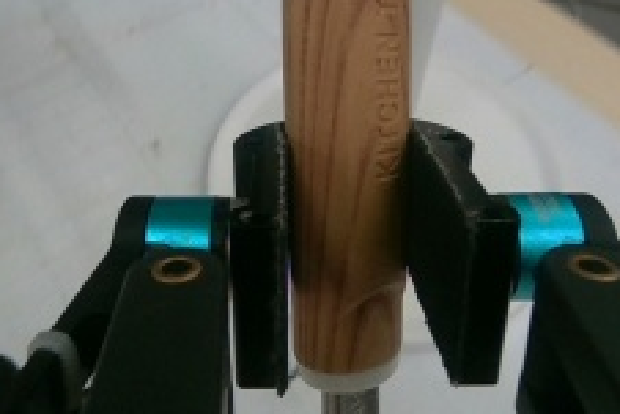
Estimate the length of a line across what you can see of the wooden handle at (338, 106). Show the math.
Actual span ≈ 2.0 cm
Endpoints: (286, 106), (407, 106)
Span in pixels = 407 - 286 = 121 px
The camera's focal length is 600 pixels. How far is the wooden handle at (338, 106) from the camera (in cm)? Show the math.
Distance from the camera = focal length · actual span / span in pixels = 600 · 2.0 / 121 = 9.9 cm
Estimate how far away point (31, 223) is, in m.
0.344
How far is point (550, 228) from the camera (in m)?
0.079
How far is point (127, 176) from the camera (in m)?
0.363
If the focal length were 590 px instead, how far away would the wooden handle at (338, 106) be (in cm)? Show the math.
Distance from the camera = focal length · actual span / span in pixels = 590 · 2.0 / 121 = 9.8 cm
